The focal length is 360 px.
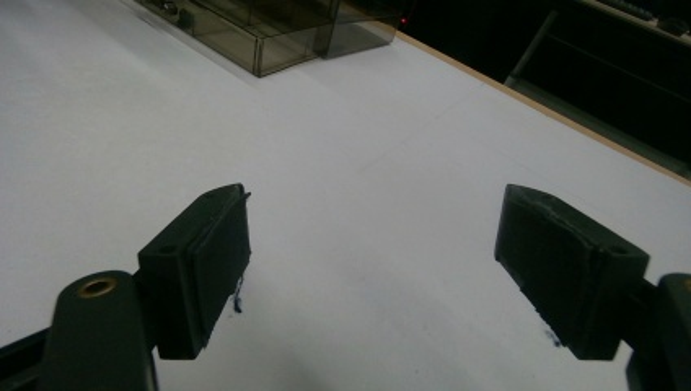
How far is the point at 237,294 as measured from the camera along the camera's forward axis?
0.15m

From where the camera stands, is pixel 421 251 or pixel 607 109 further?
pixel 607 109

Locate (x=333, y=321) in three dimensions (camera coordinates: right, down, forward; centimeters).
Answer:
(-0.5, 5.5, 15.3)

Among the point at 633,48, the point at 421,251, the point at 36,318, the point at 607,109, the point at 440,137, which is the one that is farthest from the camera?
the point at 607,109

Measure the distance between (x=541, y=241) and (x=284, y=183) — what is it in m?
0.15

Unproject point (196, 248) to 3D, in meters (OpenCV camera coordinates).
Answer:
(-0.028, 0.010, 0.066)

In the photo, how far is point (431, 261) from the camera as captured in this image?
194 millimetres

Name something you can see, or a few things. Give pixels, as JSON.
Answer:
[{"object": "cabinet", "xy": [269, 31]}]

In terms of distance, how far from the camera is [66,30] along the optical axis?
25.8 centimetres

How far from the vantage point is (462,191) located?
249 mm

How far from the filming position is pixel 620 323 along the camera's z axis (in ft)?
0.24

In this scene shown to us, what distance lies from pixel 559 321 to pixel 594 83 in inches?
54.01

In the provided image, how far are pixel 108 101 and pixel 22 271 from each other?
12.0 centimetres

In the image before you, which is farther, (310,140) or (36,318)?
(310,140)

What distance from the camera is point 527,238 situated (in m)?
0.09

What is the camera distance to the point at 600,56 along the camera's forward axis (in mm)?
1094

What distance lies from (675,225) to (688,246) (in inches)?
1.05

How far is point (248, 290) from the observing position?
0.499ft
